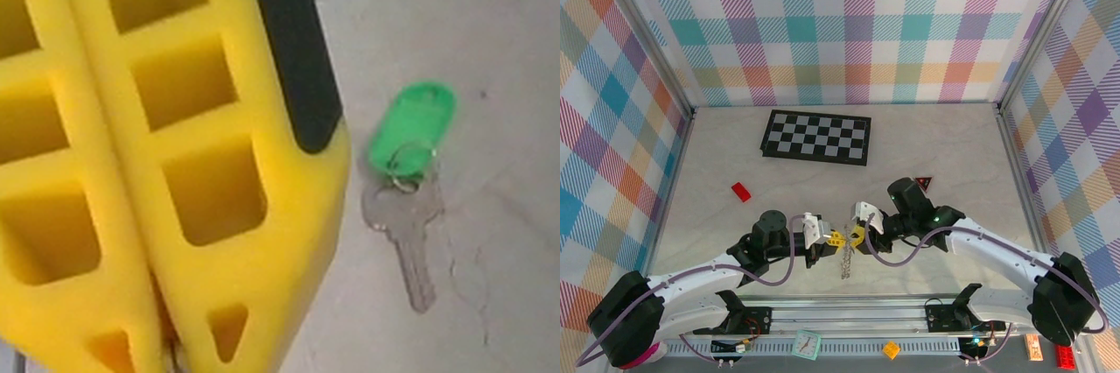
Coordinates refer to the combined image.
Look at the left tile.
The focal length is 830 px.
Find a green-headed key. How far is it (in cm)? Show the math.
Location: (407, 142)
Opposite edges: (379, 121), (440, 145)
Size in the image = √((440 − 379)² + (145 − 121)²) = 66 px
True size ≈ 2.4 cm
Depth = focal length × true size / size in the image = 830 × 2.4 / 66 = 30.2 cm
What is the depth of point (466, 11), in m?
0.33
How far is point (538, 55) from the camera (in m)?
0.31
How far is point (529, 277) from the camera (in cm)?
26.9
